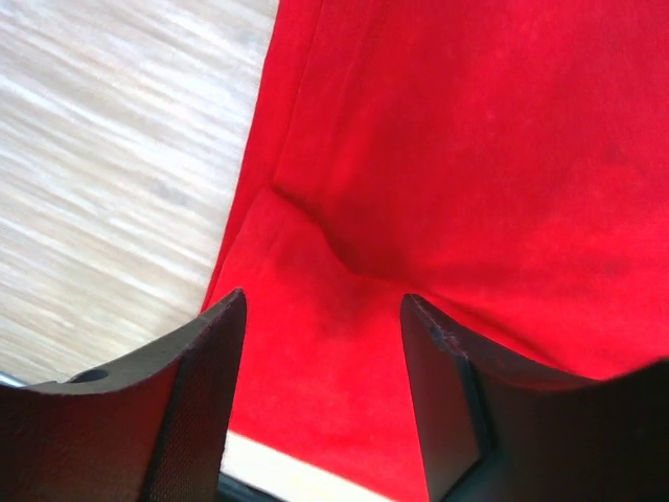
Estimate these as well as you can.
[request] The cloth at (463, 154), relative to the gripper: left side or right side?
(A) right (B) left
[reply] (A) right
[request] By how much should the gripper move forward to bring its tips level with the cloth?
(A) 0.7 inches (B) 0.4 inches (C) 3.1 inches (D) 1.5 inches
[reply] (D) 1.5 inches
